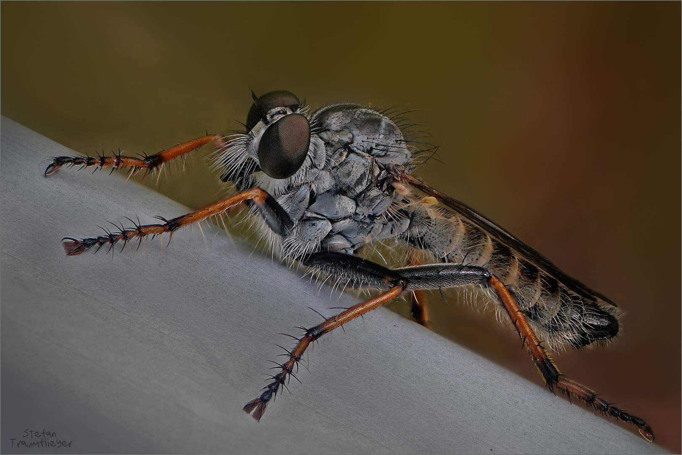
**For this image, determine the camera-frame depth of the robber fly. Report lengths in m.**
0.018 meters

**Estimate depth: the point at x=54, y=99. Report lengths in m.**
0.020 meters

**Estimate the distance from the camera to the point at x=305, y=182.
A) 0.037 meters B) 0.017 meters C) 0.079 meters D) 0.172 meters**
B

